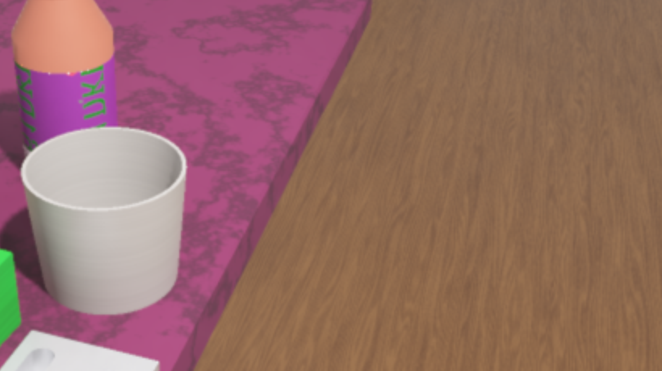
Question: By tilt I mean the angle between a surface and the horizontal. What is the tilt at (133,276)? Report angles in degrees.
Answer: 85

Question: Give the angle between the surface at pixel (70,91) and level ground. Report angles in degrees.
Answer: 90

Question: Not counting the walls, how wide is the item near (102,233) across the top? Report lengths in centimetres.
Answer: 7

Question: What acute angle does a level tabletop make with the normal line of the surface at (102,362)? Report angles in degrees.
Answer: 89

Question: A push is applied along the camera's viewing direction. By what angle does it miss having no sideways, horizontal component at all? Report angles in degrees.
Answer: 59

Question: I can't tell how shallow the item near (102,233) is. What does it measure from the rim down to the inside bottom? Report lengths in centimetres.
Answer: 6

